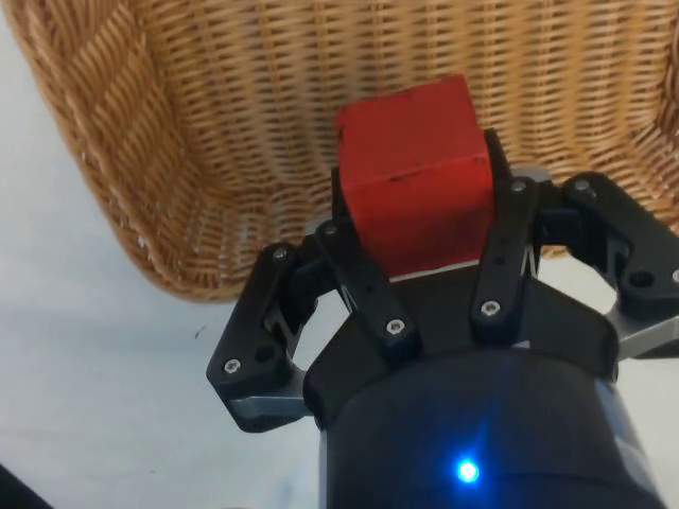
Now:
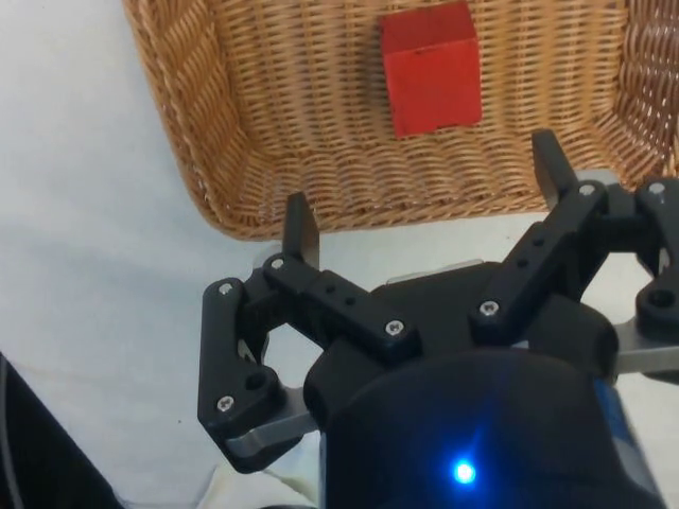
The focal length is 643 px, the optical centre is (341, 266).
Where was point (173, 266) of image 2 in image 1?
[125, 316]
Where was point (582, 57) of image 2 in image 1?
[620, 61]
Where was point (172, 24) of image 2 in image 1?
[83, 46]
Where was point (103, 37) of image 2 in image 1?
[4, 57]
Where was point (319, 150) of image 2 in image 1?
[291, 183]
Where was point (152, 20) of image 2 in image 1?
[50, 45]
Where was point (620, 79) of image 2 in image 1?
[666, 85]
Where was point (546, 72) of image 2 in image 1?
[574, 81]
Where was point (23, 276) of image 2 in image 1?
out of view
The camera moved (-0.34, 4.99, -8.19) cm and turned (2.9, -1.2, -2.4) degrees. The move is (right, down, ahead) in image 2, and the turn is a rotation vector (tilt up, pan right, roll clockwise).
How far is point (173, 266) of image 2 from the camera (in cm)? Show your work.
Same point in image 1: (125, 316)
Lens distortion: small
Corrected for the turn = (125, 316) rotated by (-2.9, 1.2, 2.4) degrees = (136, 340)
Shift in y = 340 - 266 = 74 px
Pixels from centre = 340 - 266 = 74 px
Depth = (focal length × move down - pixels from centre × move ahead) / shift = (643 × 4.99 - 74 × (-8.19)) / 74 = (3208.57 - (-606.06)) / 74 = 3814.63 / 74 = 51.5 cm
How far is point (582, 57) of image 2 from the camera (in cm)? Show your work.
Same point in image 1: (620, 61)
Lens distortion: small
Corrected for the turn = (620, 61) rotated by (-2.9, 1.2, 2.4) degrees = (640, 107)
Shift in x = 640 - 582 = 58 px
Pixels from centre = 640 - 341 = 299 px
Depth = (focal length × move right - pixels from centre × move ahead) / shift = (643 × (-0.34) - 299 × (-8.19)) / 58 = (-218.62 - (-2448.81)) / 58 = 2230.19 / 58 = 38.5 cm
